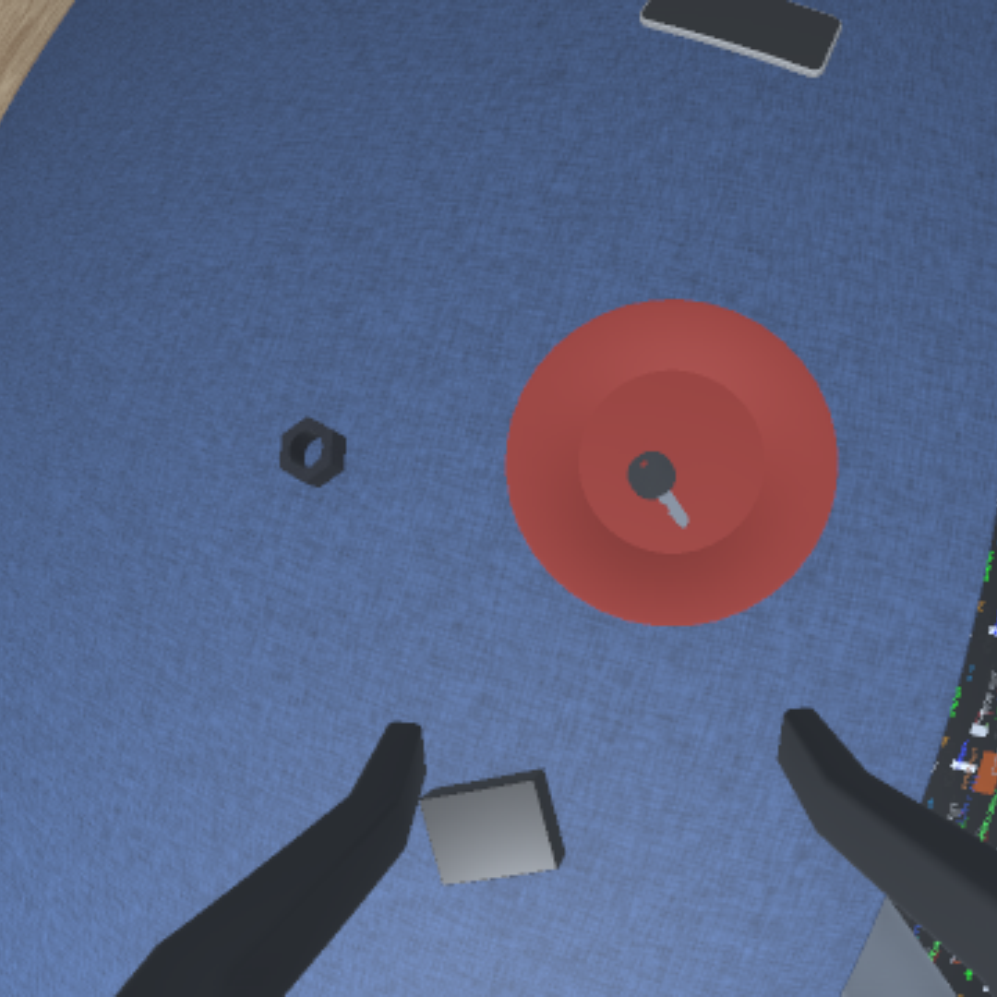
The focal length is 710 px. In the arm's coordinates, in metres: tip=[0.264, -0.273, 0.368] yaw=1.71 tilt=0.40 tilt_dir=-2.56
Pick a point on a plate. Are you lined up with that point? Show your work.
Plate: at (715, 441)
Spot straight below the gripper: (653, 655)
Offset right in the picture ≈ 0.040 m
Offset up in the picture ≈ 0.122 m
Picture right, in the arm's axes = (cos(yaw), sin(yaw)) = (cos(1.71), sin(1.71)) = (-0.139, 0.990)
Picture up, in the arm's axes = (-sin(yaw), cos(yaw)) = (-0.990, -0.139)
Move = offset right × picture right + offset up × picture up = 0.040 × (-0.139, 0.990) + 0.122 × (-0.990, -0.139) = (-0.126, 0.023) m
Target = tip + move = (0.264, -0.273) + (-0.126, 0.023) = (0.138, -0.250) m
Length of the move = √((-0.126)² + 0.023²) = 0.128 m
Lined up (within 0.02 m)? 0.128 ≥ 0.02, so no
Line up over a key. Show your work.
Key: at (657, 483)
Spot straight below the gripper: (653, 655)
Offset right in the picture ≈ 0.005 m
Offset up in the picture ≈ 0.098 m
Picture right, in the arm's axes = (cos(yaw), sin(yaw)) = (cos(1.71), sin(1.71)) = (-0.139, 0.990)
Picture up, in the arm's axes = (-sin(yaw), cos(yaw)) = (-0.990, -0.139)
Move = offset right × picture right + offset up × picture up = 0.005 × (-0.139, 0.990) + 0.098 × (-0.990, -0.139) = (-0.098, -0.009) m
Target = tip + move = (0.264, -0.273) + (-0.098, -0.009) = (0.166, -0.282) m
Length of the move = √((-0.098)² + (-0.009)²) = 0.098 m
Already lined up (within 0.02 m)? 0.098 ≥ 0.02, so no
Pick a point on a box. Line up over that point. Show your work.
Box: at (494, 829)
Spot straight below the gripper: (653, 655)
Offset right in the picture ≈ -0.090 m
Offset up in the picture ≈ -0.099 m
Picture right, in the arm's axes = (cos(yaw), sin(yaw)) = (cos(1.71), sin(1.71)) = (-0.139, 0.990)
Picture up, in the arm's axes = (-sin(yaw), cos(yaw)) = (-0.990, -0.139)
Move = offset right × picture right + offset up × picture up = -0.090 × (-0.139, 0.990) + (-0.099) × (-0.990, -0.139) = (0.111, -0.075) m
Target = tip + move = (0.264, -0.273) + (0.111, -0.075) = (0.375, -0.348) m
Length of the move = √(0.111² + (-0.075)²) = 0.134 m
Already lined up (within 0.02 m)? 0.134 ≥ 0.02, so no
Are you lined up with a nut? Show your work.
Nut: at (300, 444)
Spot straight below the gripper: (653, 655)
Offset right in the picture ≈ -0.225 m
Offset up in the picture ≈ 0.137 m
Picture right, in the arm's axes = (cos(yaw), sin(yaw)) = (cos(1.71), sin(1.71)) = (-0.139, 0.990)
Picture up, in the arm's axes = (-sin(yaw), cos(yaw)) = (-0.990, -0.139)
Move = offset right × picture right + offset up × picture up = -0.225 × (-0.139, 0.990) + 0.137 × (-0.990, -0.139) = (-0.104, -0.242) m
Target = tip + move = (0.264, -0.273) + (-0.104, -0.242) = (0.160, -0.515) m
Length of the move = √((-0.104)² + (-0.242)²) = 0.263 m
Lined up (within 0.02 m)? 0.263 ≥ 0.02, so no
